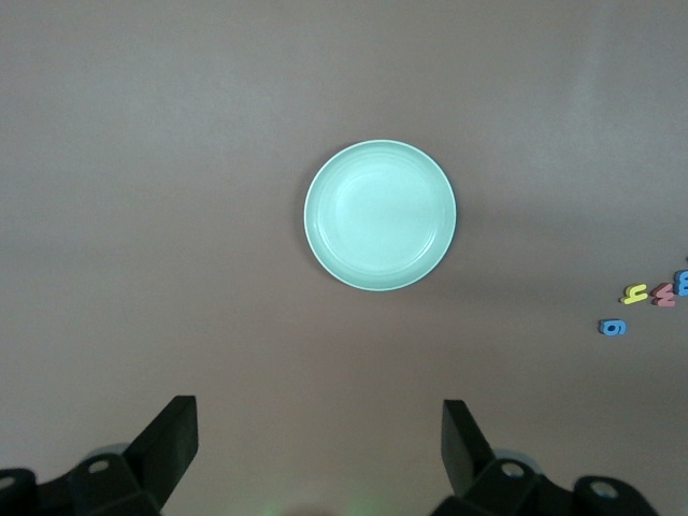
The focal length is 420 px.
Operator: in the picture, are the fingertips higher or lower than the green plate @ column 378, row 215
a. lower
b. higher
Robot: a
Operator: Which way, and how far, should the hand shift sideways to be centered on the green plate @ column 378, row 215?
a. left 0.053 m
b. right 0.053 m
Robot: b
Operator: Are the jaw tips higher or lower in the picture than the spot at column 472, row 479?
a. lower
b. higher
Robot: b
